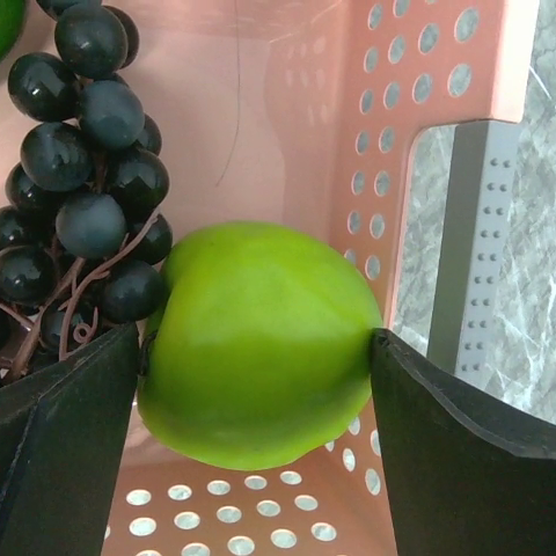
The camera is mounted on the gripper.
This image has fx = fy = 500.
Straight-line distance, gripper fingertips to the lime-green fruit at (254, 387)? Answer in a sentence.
The straight-line distance between the gripper tips and the lime-green fruit at (254, 387) is 0.022 metres.
